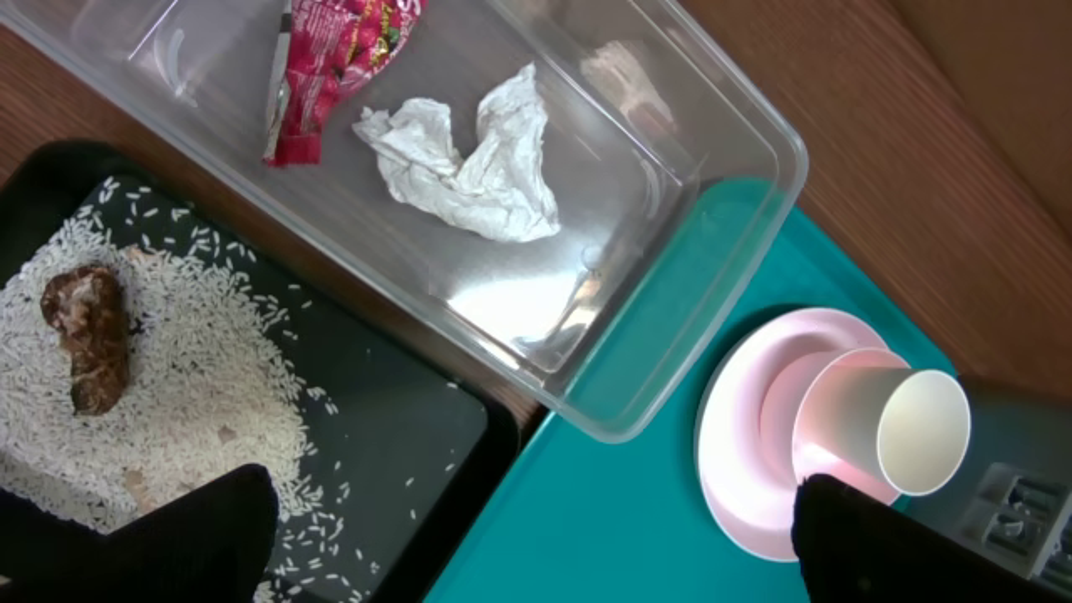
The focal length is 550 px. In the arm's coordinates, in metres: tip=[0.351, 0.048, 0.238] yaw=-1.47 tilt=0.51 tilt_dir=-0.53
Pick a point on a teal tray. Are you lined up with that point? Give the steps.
Teal tray: pixel (593, 530)
Spot straight below the gripper: (409, 338)
Error right in the image ≈ 0.121 m
Error up in the image ≈ -0.133 m
Image right, in the arm's axes = (cos(yaw), sin(yaw)) = (cos(-1.47), sin(-1.47)) = (0.101, -0.995)
Image up, in the arm's axes = (-sin(yaw), cos(yaw)) = (0.995, 0.101)
Move = error right × image right + error up × image up = 0.121 × (0.101, -0.995) + (-0.133) × (0.995, 0.101) = (-0.120, -0.134) m
Goal = tip + move = (0.351, 0.048) + (-0.120, -0.134) = (0.231, -0.086) m
Distance to move = √((-0.120)² + (-0.134)²) = 0.180 m
Lined up (within 0.02 m)? 0.180 ≥ 0.02, so no
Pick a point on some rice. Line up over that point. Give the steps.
Rice: pixel (213, 382)
Spot straight below the gripper: (409, 338)
Error right in the image ≈ -0.105 m
Error up in the image ≈ -0.022 m
Image right, in the arm's axes = (cos(yaw), sin(yaw)) = (cos(-1.47), sin(-1.47)) = (0.101, -0.995)
Image up, in the arm's axes = (-sin(yaw), cos(yaw)) = (0.995, 0.101)
Move = error right × image right + error up × image up = -0.105 × (0.101, -0.995) + (-0.022) × (0.995, 0.101) = (-0.032, 0.102) m
Goal = tip + move = (0.351, 0.048) + (-0.032, 0.102) = (0.319, 0.150) m
Distance to move = √((-0.032)² + 0.102²) = 0.107 m
Lined up already (within 0.02 m)? 0.107 ≥ 0.02, so no
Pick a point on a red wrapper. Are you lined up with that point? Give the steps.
Red wrapper: pixel (344, 36)
Spot straight below the gripper: (409, 338)
Error right in the image ≈ -0.036 m
Error up in the image ≈ 0.159 m
Image right, in the arm's axes = (cos(yaw), sin(yaw)) = (cos(-1.47), sin(-1.47)) = (0.101, -0.995)
Image up, in the arm's axes = (-sin(yaw), cos(yaw)) = (0.995, 0.101)
Move = error right × image right + error up × image up = -0.036 × (0.101, -0.995) + 0.159 × (0.995, 0.101) = (0.155, 0.052) m
Goal = tip + move = (0.351, 0.048) + (0.155, 0.052) = (0.506, 0.100) m
Distance to move = √(0.155² + 0.052²) = 0.163 m
Lined up (within 0.02 m)? 0.163 ≥ 0.02, so no
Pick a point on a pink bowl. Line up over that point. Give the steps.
Pink bowl: pixel (798, 459)
Spot straight below the gripper: (409, 338)
Error right in the image ≈ 0.247 m
Error up in the image ≈ -0.080 m
Image right, in the arm's axes = (cos(yaw), sin(yaw)) = (cos(-1.47), sin(-1.47)) = (0.101, -0.995)
Image up, in the arm's axes = (-sin(yaw), cos(yaw)) = (0.995, 0.101)
Move = error right × image right + error up × image up = 0.247 × (0.101, -0.995) + (-0.080) × (0.995, 0.101) = (-0.055, -0.254) m
Goal = tip + move = (0.351, 0.048) + (-0.055, -0.254) = (0.296, -0.206) m
Distance to move = √((-0.055)² + (-0.254)²) = 0.260 m
Lined up already (within 0.02 m)? 0.260 ≥ 0.02, so no
